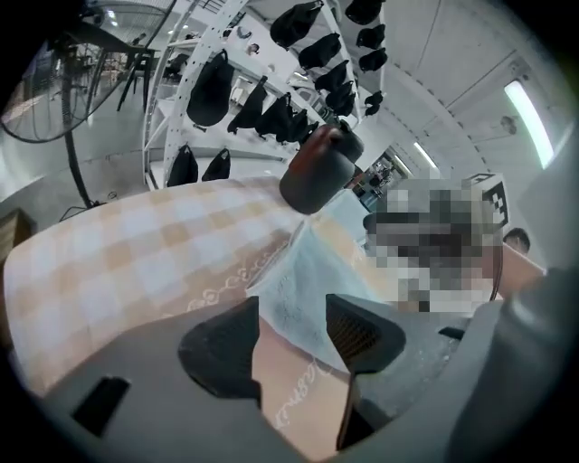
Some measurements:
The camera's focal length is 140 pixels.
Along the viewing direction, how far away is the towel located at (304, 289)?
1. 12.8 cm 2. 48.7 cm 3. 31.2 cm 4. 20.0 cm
4
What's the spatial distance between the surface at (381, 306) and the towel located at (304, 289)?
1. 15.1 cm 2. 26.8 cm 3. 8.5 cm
1
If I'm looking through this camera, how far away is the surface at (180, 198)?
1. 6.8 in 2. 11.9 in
1
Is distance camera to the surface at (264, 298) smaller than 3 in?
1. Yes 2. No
2
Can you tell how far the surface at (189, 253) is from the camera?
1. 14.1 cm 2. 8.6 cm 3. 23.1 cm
1
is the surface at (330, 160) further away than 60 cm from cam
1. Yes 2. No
2
